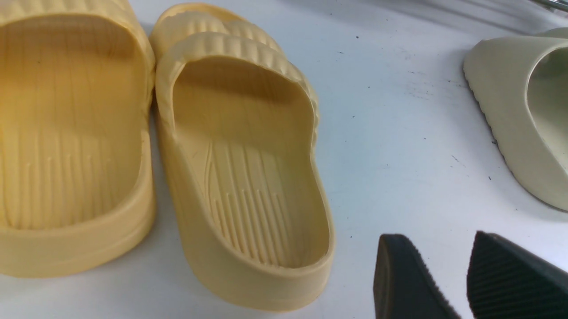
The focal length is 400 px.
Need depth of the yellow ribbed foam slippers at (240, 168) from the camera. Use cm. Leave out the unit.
25.0

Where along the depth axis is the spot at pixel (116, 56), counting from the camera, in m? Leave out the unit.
0.270

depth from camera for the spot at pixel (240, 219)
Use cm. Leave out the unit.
22.7

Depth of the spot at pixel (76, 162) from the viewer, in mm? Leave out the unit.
220

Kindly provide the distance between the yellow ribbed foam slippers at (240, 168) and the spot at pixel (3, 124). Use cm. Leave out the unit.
13.3

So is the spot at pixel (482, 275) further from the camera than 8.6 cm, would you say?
Yes

